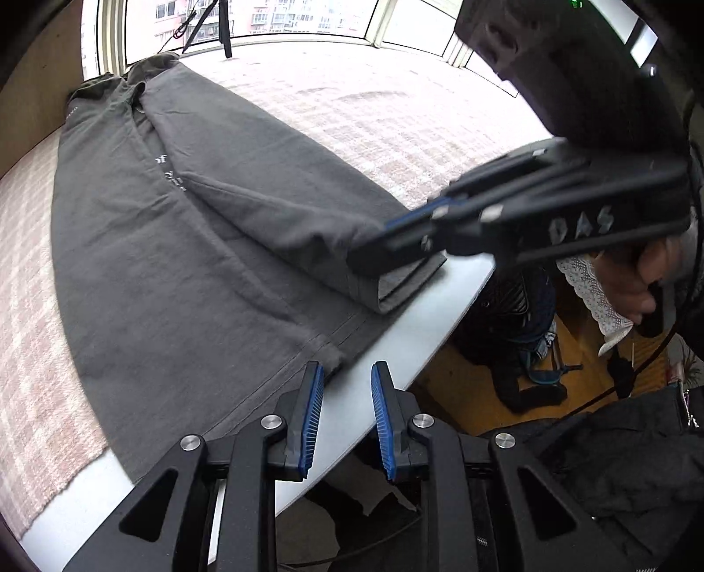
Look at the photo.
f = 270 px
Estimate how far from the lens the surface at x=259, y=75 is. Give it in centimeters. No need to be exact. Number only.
32
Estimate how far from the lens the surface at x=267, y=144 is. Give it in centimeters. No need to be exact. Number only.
22
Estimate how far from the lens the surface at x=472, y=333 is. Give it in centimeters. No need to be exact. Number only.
68
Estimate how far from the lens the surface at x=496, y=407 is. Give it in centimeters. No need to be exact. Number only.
62
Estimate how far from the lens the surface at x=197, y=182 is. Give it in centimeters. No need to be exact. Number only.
18
